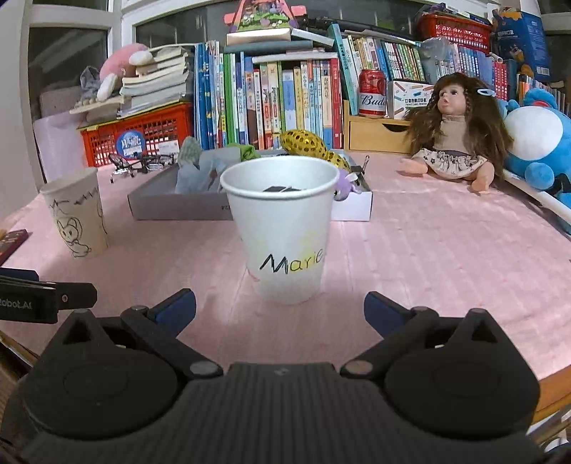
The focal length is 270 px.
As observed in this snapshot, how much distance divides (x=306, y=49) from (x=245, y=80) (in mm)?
165

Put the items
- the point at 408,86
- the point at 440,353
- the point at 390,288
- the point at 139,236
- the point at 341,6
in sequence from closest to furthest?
the point at 440,353 → the point at 390,288 → the point at 139,236 → the point at 408,86 → the point at 341,6

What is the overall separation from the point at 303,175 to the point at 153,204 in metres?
0.203

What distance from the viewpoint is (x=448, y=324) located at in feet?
0.248

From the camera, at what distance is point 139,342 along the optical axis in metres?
0.067

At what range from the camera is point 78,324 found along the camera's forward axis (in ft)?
0.212

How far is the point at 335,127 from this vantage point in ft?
1.939

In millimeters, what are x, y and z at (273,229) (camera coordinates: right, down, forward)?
(-5, 1, 148)

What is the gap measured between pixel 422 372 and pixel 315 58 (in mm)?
644

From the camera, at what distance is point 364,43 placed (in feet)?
1.730

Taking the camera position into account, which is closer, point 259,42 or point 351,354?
point 351,354

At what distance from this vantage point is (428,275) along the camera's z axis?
0.202 m

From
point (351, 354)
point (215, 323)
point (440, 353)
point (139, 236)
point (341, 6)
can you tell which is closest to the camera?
point (440, 353)

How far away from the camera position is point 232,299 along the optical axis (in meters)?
0.191

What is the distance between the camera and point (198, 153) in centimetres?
41.3

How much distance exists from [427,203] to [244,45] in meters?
0.535

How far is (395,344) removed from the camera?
6.6cm

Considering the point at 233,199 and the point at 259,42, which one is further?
the point at 259,42

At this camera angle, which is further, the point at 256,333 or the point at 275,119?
the point at 275,119

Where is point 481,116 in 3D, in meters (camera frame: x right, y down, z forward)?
(0.357, -0.199, 0.348)

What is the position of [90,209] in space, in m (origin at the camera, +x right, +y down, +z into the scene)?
(-0.203, -0.019, 0.227)

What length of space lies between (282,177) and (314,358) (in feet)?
0.419

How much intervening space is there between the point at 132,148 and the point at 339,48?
593mm
